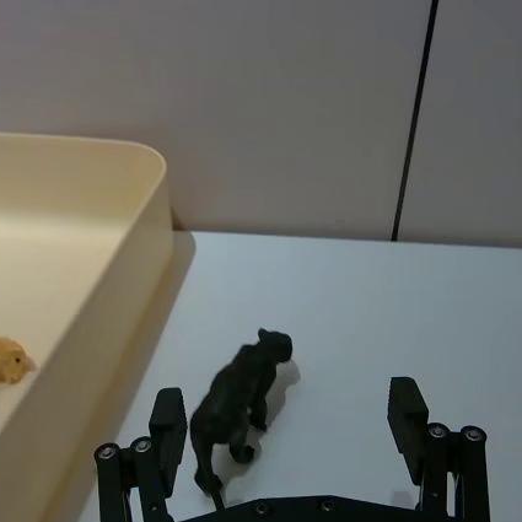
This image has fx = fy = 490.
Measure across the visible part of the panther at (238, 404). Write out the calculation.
Physical size ≈ 8.9 cm
Edges: (198, 485), (275, 331)
Apparent size = √((275 − 198)² + (485 − 331)²) = 172 px
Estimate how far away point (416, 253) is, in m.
0.383
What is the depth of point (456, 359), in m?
0.308
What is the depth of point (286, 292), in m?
0.355
